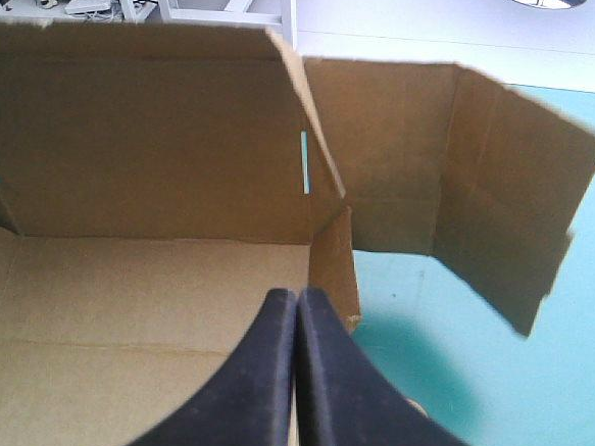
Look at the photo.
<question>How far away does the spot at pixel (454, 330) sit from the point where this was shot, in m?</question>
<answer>0.443 m</answer>
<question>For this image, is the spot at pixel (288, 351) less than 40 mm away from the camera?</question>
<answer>no</answer>
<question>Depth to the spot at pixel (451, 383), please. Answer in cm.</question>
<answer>41.3 cm</answer>
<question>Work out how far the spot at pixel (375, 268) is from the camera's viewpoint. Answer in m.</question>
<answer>0.488 m</answer>
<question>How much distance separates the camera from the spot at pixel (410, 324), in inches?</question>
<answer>17.6 in</answer>
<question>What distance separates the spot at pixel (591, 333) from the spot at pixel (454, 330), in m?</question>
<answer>0.112 m</answer>
